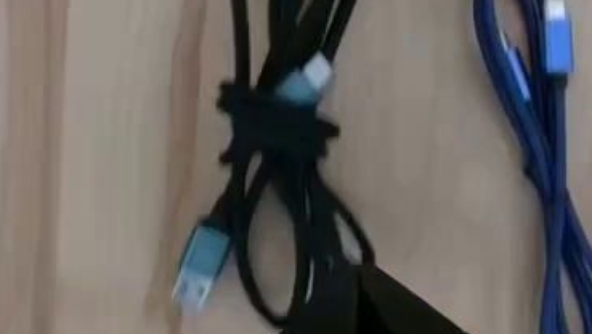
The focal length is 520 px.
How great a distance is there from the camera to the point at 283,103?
0.539 ft

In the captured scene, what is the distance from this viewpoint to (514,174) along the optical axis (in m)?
0.17

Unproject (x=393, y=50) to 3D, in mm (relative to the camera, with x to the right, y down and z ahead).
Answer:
(32, -38, 173)

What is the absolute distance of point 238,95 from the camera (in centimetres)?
16.6

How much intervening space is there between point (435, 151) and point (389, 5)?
51 millimetres

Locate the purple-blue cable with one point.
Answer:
(557, 211)

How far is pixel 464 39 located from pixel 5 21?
155 millimetres

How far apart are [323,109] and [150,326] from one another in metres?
0.10

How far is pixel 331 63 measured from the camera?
0.17 meters

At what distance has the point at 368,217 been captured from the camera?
0.18m

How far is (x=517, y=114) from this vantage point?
0.539ft

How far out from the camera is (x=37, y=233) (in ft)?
0.60

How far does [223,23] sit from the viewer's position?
0.17 metres

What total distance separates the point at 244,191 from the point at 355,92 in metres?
0.05

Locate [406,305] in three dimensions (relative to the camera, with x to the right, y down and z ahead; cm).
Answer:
(1.8, 2.2, 8.2)
